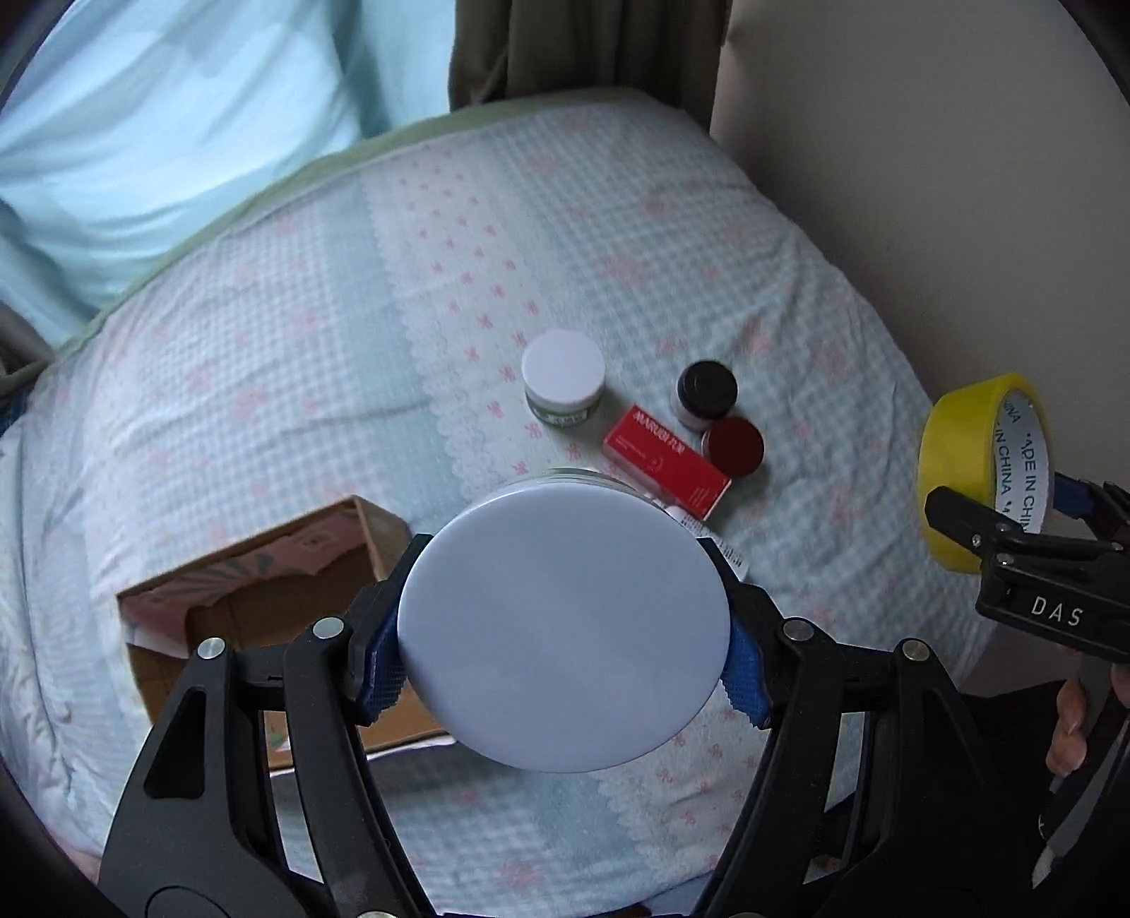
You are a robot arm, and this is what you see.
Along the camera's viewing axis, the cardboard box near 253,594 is 31.8 cm out.
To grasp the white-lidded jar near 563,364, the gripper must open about 6.5 cm.
